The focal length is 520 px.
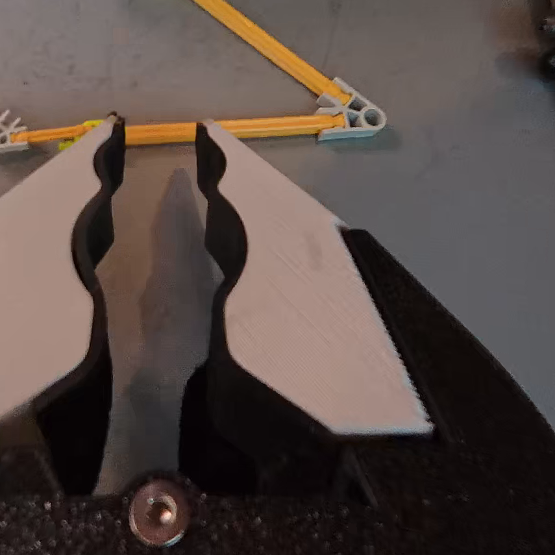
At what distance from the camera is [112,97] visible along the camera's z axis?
6.45 inches

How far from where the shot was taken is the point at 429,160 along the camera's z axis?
7.71 inches

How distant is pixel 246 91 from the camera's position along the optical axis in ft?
0.588

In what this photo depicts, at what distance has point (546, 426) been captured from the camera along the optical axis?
7.7cm

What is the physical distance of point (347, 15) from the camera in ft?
0.644

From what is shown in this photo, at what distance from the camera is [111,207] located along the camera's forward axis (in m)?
0.159
